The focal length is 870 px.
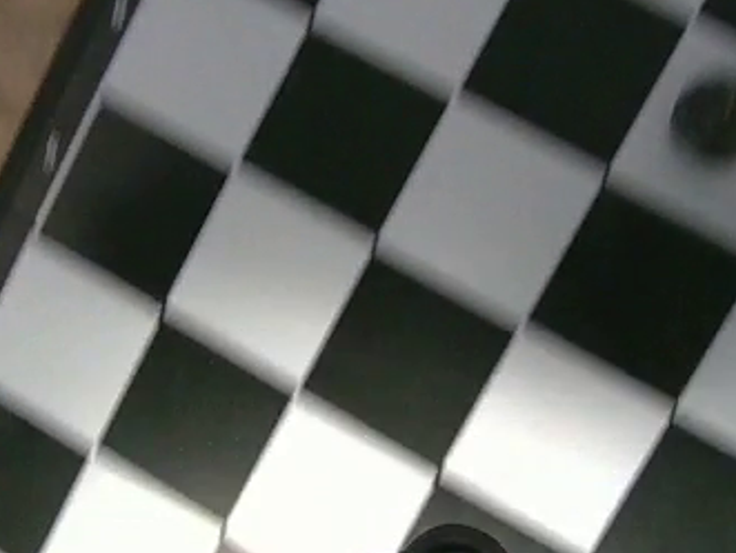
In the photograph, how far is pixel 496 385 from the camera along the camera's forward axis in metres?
0.161

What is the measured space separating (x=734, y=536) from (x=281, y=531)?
0.281 feet

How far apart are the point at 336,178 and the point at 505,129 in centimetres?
3.3

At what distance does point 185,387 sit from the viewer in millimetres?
175

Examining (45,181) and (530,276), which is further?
(45,181)

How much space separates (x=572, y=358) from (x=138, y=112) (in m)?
0.097

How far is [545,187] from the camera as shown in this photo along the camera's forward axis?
0.158m

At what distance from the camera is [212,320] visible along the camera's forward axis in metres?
0.173

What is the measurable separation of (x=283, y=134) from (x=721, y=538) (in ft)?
0.366

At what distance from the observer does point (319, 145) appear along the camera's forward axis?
0.551 feet

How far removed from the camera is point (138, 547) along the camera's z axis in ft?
0.584

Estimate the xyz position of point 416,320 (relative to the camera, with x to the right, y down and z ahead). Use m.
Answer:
(0.009, 0.008, 0.164)

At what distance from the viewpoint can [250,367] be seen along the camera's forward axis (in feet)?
0.564

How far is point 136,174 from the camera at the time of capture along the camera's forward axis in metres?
0.177

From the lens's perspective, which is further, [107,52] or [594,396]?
[107,52]

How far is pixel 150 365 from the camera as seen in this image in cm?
17.7

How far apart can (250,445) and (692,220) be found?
0.094m

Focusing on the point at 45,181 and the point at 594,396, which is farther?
the point at 45,181

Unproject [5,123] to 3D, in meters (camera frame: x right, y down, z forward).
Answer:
(-0.081, -0.034, 0.201)

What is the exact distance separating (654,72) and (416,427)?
0.259 ft

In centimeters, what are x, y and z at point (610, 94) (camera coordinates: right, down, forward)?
(4.4, -3.3, 15.5)
